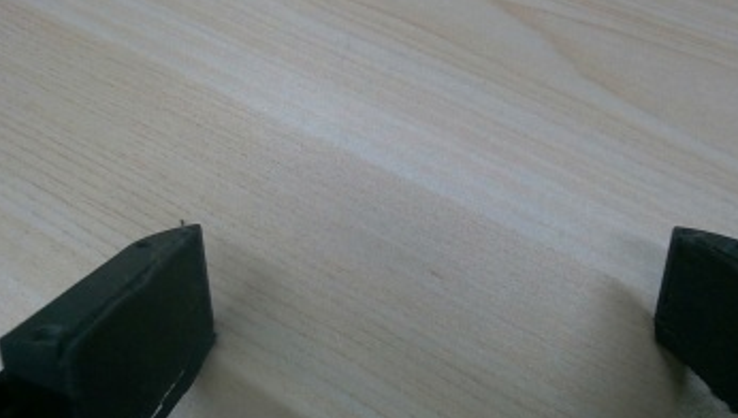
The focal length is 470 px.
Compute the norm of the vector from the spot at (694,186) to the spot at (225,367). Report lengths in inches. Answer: 4.6 inches
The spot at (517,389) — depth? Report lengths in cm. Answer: 9.1 centimeters
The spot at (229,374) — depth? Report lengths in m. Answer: 0.095 meters
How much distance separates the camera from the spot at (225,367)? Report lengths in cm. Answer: 9.6 centimeters
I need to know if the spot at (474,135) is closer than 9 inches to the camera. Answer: Yes
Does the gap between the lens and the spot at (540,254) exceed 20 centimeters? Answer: No
